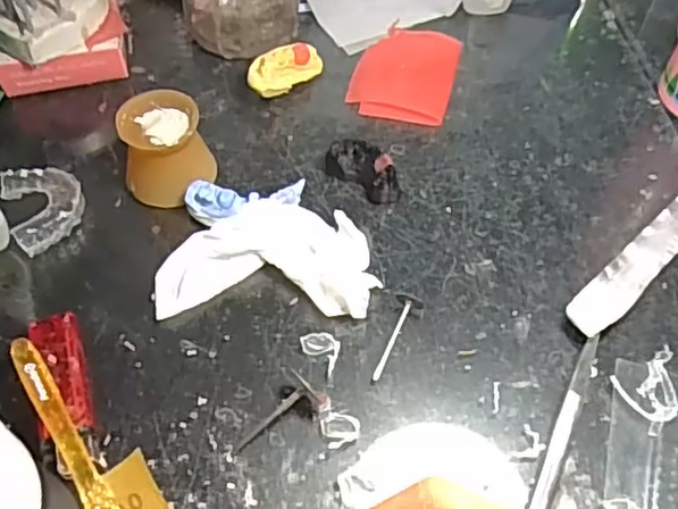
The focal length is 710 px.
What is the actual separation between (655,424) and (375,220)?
0.174 metres

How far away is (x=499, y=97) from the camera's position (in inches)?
18.16

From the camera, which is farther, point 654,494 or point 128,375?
point 128,375

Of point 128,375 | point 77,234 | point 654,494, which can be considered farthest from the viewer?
point 77,234

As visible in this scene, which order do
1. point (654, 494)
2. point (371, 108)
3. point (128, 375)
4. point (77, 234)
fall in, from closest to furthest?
1. point (654, 494)
2. point (128, 375)
3. point (77, 234)
4. point (371, 108)

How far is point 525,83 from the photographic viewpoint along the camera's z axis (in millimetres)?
470

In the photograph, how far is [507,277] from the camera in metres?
0.383

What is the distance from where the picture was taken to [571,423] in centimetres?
33.3

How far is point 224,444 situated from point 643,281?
227mm

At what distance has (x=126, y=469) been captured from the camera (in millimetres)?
316

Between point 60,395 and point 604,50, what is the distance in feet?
1.323

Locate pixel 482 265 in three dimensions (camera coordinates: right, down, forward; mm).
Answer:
(77, 6, 387)

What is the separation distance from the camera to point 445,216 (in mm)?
407

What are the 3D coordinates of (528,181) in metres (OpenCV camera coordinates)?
(0.111, -0.043, 0.421)

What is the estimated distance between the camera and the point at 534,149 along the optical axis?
43.5cm

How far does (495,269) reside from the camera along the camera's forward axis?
0.386 meters

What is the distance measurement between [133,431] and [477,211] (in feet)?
0.717

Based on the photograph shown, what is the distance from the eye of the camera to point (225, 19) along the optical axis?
0.448 meters

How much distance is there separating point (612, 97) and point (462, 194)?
132 millimetres

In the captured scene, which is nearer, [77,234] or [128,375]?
[128,375]

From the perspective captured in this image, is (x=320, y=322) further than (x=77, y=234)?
No

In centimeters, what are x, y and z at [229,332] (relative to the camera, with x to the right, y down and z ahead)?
(-5.5, 4.0, 36.2)

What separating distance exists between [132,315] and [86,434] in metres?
0.069
